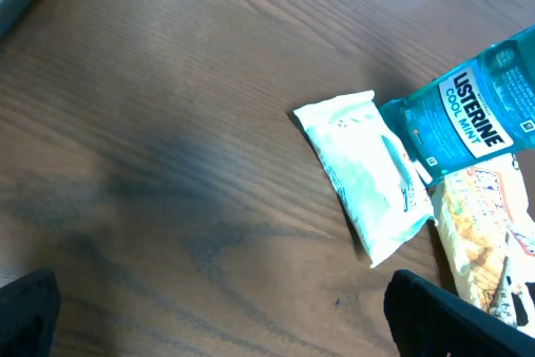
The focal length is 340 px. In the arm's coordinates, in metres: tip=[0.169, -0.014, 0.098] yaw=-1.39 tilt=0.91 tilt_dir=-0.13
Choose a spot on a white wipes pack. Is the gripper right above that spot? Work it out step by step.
White wipes pack: pixel (361, 152)
Going straight down, the gripper lands at: (146, 299)
Error right in the picture ≈ 0.137 m
Error up in the picture ≈ 0.098 m
Picture right, in the arm's axes = (cos(yaw), sin(yaw)) = (cos(-1.39), sin(-1.39)) = (0.180, -0.984)
Picture up, in the arm's axes = (-sin(yaw), cos(yaw)) = (0.984, 0.180)
Move = error right · picture right + error up · picture up = 0.137 · (0.180, -0.984) + 0.098 · (0.984, 0.180) = (0.121, -0.117) m
New position = tip + move = (0.169, -0.014) + (0.121, -0.117) = (0.290, -0.131) m
Length of the move = √(0.121² + (-0.117)²) = 0.168 m
Lined up (within 0.02 m)? 0.168 ≥ 0.02, so no
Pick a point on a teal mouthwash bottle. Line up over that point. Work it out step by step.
Teal mouthwash bottle: pixel (478, 114)
Going straight down, the gripper lands at: (146, 299)
Error right in the picture ≈ 0.192 m
Error up in the picture ≈ 0.113 m
Picture right, in the arm's axes = (cos(yaw), sin(yaw)) = (cos(-1.39), sin(-1.39)) = (0.180, -0.984)
Picture up, in the arm's axes = (-sin(yaw), cos(yaw)) = (0.984, 0.180)
Move = error right · picture right + error up · picture up = 0.192 · (0.180, -0.984) + 0.113 · (0.984, 0.180) = (0.146, -0.169) m
New position = tip + move = (0.169, -0.014) + (0.146, -0.169) = (0.315, -0.183) m
Length of the move = √(0.146² + (-0.169)²) = 0.223 m
Already lined up (within 0.02 m)? 0.223 ≥ 0.02, so no
